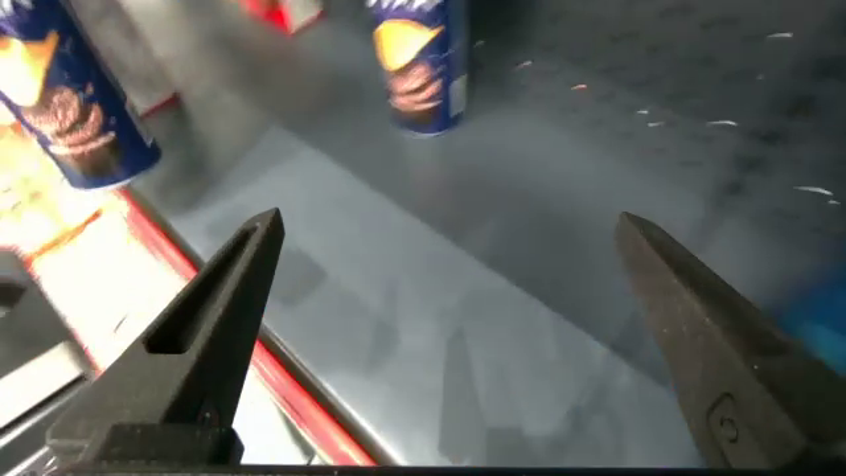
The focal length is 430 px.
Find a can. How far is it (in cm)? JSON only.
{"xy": [421, 25], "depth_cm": 30.7}
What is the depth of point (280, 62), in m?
0.45
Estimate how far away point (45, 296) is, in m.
0.48
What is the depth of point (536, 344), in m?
0.28
